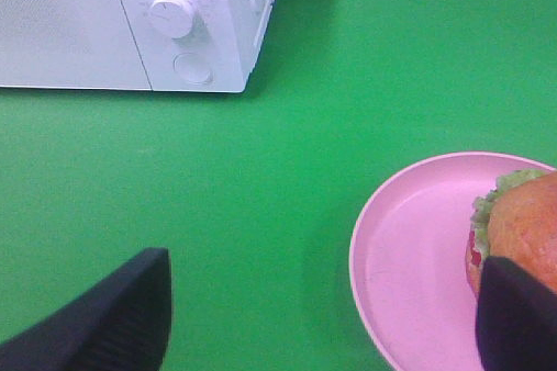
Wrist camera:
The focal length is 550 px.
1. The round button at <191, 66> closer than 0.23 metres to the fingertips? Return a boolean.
False
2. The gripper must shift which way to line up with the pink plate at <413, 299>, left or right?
From what I can see, right.
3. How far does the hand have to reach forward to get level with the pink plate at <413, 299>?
Roughly 9 inches ahead of the tips.
